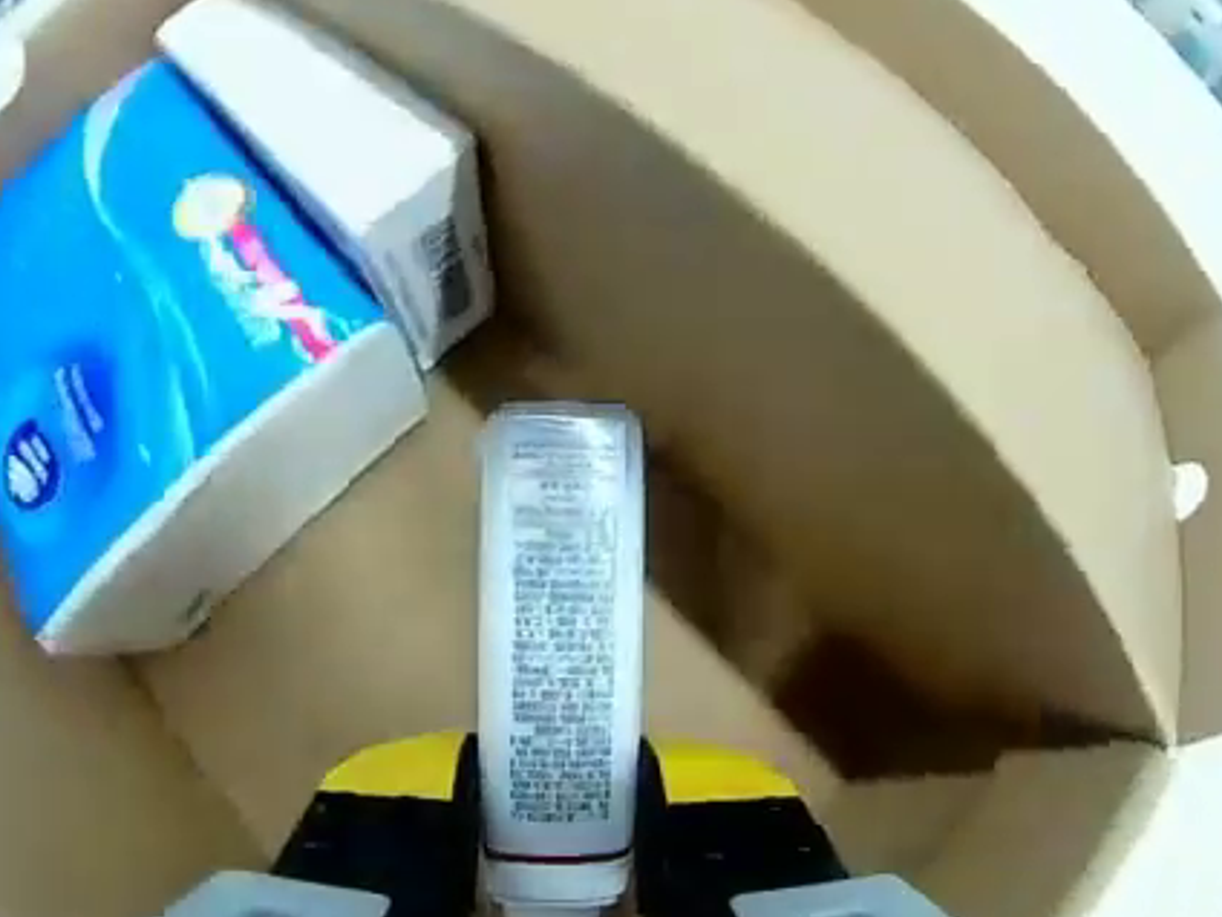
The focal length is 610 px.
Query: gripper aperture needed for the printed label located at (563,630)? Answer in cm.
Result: 1.7 cm
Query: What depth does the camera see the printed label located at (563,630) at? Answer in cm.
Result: Around 10.0 cm.
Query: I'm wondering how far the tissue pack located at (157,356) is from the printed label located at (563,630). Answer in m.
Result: approx 0.088 m
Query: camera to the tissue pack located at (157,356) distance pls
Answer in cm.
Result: Approximately 9.4 cm.
